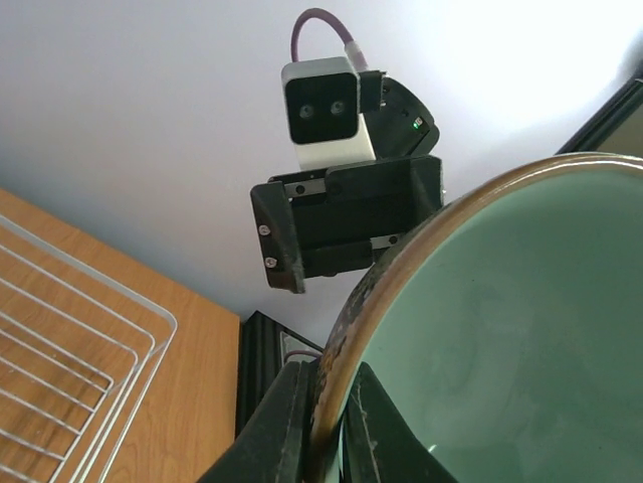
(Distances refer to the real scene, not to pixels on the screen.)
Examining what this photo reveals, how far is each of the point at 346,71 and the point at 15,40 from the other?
0.645 m

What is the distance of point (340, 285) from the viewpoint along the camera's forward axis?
2.795 feet

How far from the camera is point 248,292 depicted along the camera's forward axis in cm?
82.7

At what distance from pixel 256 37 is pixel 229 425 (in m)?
0.600

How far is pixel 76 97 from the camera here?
637 millimetres

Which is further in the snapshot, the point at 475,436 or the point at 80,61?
the point at 80,61

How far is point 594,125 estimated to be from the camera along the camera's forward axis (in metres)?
0.774

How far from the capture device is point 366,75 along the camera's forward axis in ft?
0.751

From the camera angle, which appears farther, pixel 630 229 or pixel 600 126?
pixel 600 126

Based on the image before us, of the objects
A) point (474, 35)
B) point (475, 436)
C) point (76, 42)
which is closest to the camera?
point (475, 436)

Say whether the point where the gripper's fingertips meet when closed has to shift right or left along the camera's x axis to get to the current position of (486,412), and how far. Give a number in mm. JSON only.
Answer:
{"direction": "right", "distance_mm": 54}

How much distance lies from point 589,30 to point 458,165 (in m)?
0.323

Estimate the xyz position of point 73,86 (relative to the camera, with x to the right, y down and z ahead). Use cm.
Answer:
(-39.6, -25.3, 63.0)

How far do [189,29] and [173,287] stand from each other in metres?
0.438

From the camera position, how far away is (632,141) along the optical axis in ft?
2.574

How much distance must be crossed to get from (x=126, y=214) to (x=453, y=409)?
0.728 meters

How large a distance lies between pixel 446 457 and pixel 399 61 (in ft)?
2.242

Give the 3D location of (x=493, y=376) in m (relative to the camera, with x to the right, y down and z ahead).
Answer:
(0.058, 0.044, 0.128)

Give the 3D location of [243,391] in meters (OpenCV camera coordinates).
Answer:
(-0.119, 0.237, 0.622)

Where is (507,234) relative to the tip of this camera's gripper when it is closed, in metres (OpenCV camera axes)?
(0.053, -0.037, 0.017)

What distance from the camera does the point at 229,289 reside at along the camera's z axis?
2.679 feet

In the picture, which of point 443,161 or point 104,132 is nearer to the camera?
point 104,132

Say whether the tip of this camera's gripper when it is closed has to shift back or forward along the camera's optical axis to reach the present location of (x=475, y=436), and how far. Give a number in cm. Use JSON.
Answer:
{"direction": "forward", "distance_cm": 3.1}

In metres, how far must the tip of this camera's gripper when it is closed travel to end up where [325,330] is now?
0.816

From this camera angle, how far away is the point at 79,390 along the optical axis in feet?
1.465

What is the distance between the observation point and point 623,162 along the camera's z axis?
0.088 m

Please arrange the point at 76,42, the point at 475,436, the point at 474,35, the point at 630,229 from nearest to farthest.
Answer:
the point at 630,229
the point at 475,436
the point at 76,42
the point at 474,35
